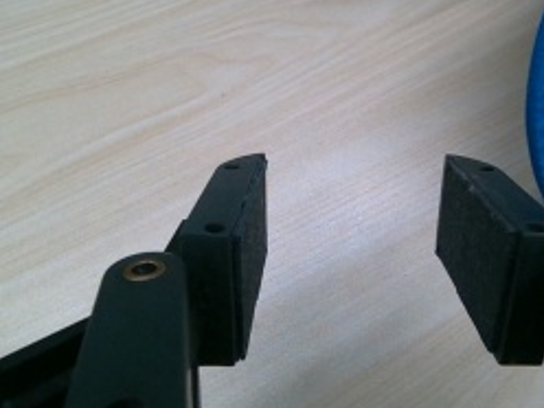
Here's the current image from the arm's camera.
From the lens, the point at (290, 102) is about 19.0cm away.
From the viewpoint of this photo, the point at (345, 319) is 14.3cm away.
Relative to the camera, the point at (194, 244) sits at a depth of 7.9cm.
